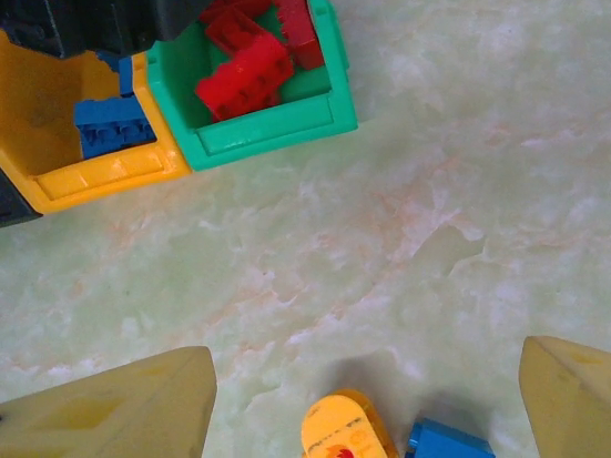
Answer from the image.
Distance from the claw tips to the blue brick at (449, 441) is estimated at 16.4 centimetres.
Projected onto the approach axis, the distance from the fingertips to the orange bin at (101, 175) comes to 20.9 centimetres.
Aligning the TCP with the orange bin at (101, 175) requires a shift to the left.
